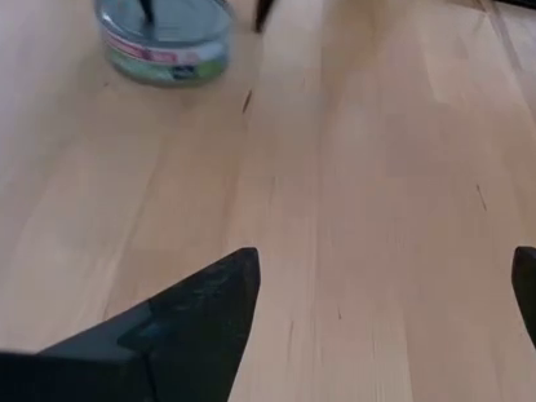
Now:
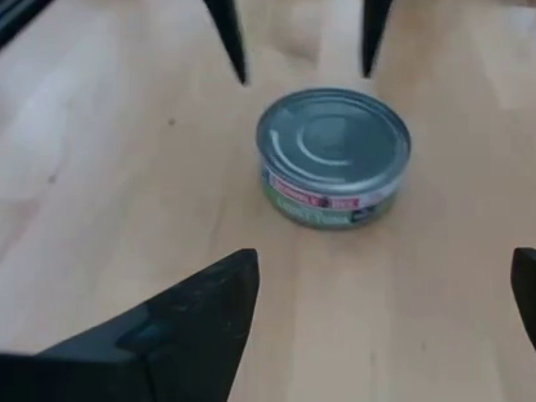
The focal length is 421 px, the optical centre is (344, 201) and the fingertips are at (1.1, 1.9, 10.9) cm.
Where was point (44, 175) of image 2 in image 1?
out of view
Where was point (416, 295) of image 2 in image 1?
[337, 266]
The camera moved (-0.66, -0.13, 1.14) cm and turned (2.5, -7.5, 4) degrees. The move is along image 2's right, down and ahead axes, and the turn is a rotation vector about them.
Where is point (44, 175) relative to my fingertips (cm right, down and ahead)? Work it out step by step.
Match in image 1: out of view, so can't triangulate
Depth ≈ 23.2 cm
Right of the camera ≈ -16.7 cm
Down from the camera ≈ -1.5 cm
Offset = (right, down, depth) - fingertips = (-16.7, -1.5, 23.2) - (1.1, 1.9, 10.9) = (-17.8, -3.4, 12.3) cm
Would closing now pinch that exact spot? no
